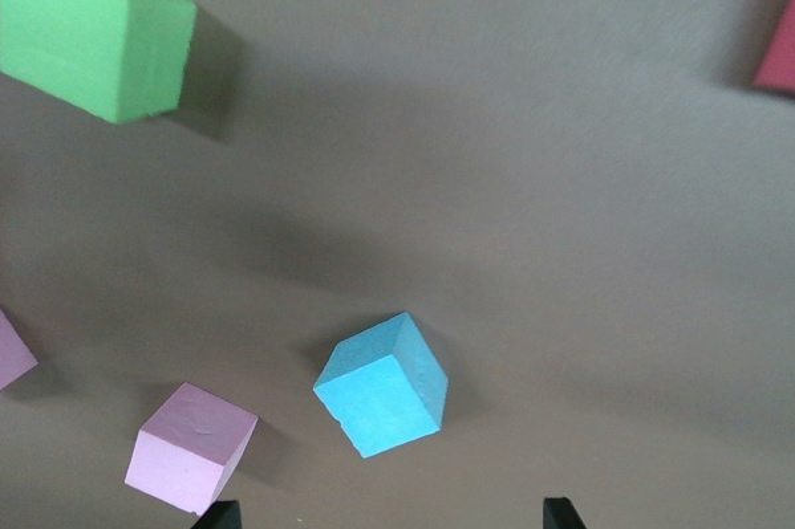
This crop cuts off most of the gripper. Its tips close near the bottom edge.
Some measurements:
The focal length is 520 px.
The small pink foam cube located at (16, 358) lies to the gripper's left.
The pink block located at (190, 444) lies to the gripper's left.
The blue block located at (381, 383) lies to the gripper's left.
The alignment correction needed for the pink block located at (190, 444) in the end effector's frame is 15.3 cm to the left and 5.0 cm down.
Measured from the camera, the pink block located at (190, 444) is 35.7 cm away.
